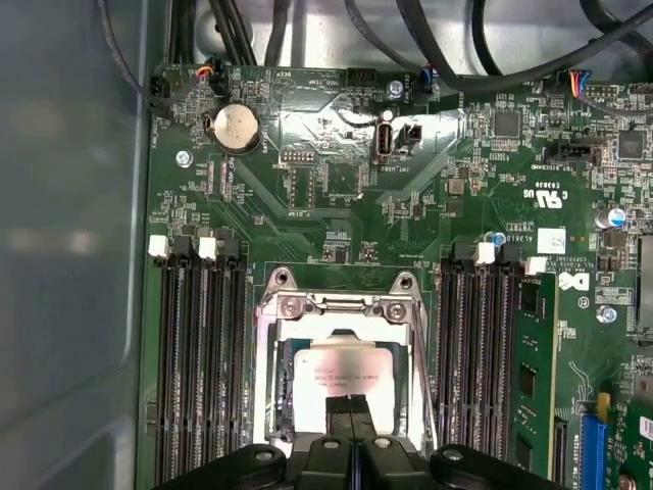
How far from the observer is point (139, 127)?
6.95 inches

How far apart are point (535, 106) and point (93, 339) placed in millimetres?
210

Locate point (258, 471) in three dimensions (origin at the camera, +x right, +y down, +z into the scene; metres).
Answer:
(-0.016, 0.053, 0.097)

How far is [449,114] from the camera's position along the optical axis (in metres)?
0.18

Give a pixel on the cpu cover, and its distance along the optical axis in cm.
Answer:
[342, 307], 17.7 cm

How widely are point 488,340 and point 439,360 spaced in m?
0.02

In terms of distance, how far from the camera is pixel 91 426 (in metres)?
0.15

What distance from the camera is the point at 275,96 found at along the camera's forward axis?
0.603 feet

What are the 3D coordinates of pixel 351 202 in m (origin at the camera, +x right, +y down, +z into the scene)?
(0.012, -0.021, 0.183)

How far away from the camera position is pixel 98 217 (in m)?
0.15

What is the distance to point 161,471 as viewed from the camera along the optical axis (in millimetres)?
179

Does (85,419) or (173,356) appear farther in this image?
(173,356)

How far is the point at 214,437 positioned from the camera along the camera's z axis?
0.590 ft

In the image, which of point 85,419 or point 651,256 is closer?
point 85,419

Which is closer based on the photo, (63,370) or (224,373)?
(63,370)

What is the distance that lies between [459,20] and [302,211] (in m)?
0.12

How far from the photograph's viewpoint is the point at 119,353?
6.61 inches
